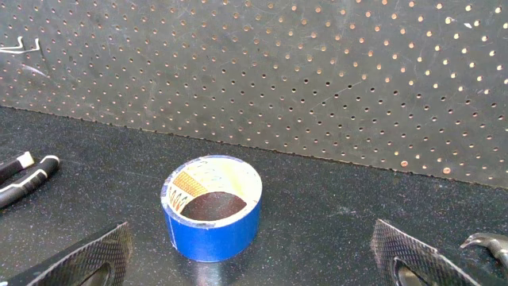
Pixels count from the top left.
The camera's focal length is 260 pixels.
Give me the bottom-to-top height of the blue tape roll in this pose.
5 centimeters
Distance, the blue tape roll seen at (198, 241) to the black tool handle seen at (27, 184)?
22 centimeters
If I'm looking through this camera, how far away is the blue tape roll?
21 centimeters
